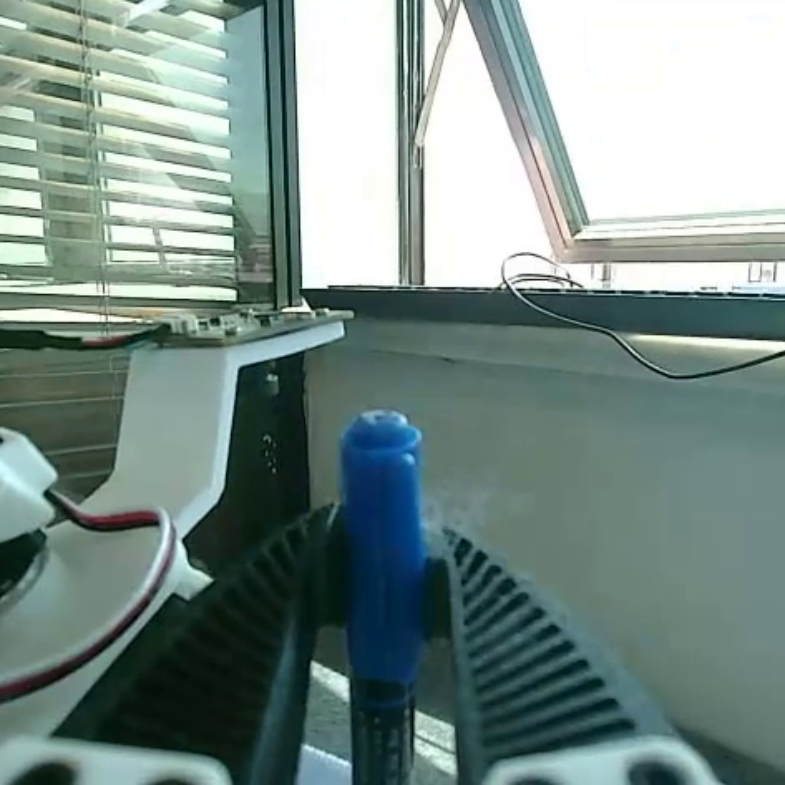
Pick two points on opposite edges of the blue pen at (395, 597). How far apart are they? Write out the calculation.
Physical span ≈ 1.2 cm
Edge pixels: (349, 599), (422, 597)
Span in the image = √((422 - 349)² + (599 - 597)²) = 73 px
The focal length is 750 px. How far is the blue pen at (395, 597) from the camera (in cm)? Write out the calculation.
Distance from the camera = focal length · physical span / span in the image = 750 · 1.2 / 73 = 12.3 cm
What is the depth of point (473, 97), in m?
0.986
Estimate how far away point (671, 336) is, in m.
0.457
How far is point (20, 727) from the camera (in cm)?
11.7
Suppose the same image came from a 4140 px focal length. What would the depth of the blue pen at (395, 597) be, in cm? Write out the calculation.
Distance from the camera = focal length · physical span / span in the image = 4140 · 1.2 / 73 = 68.1 cm
